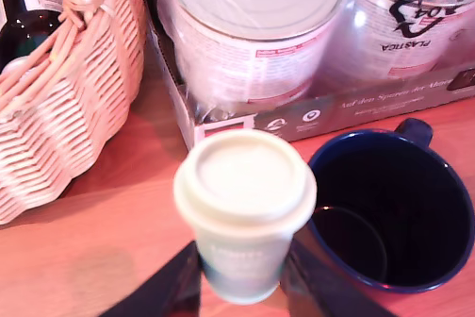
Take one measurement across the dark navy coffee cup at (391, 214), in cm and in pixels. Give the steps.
True size ≈ 7.7 cm
Endpoints: (344, 134), (434, 288)
Size in pixels = √((434 − 344)² + (288 − 134)²) = 178 px
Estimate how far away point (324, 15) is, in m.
0.216
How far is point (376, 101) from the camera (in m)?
0.292
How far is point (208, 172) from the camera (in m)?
0.099
